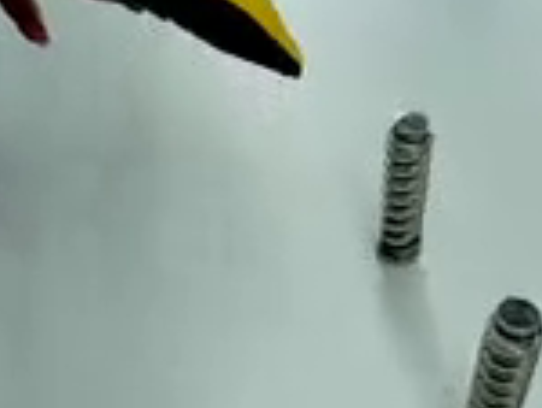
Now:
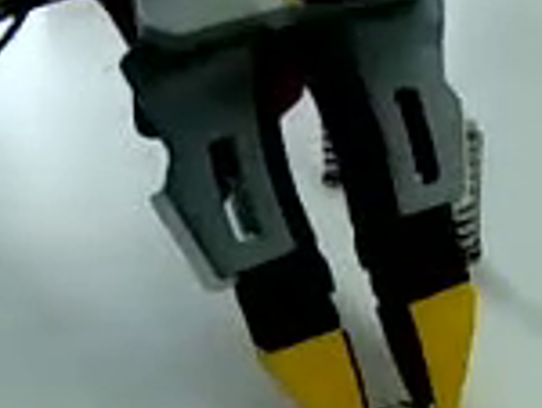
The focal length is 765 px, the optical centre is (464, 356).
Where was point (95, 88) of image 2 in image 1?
out of view
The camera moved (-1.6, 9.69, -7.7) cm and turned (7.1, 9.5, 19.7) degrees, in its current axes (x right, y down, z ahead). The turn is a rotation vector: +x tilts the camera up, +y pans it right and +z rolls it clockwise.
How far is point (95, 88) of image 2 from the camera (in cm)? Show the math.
Same point in image 1: out of view, so can't triangulate
Depth ≈ 46.6 cm
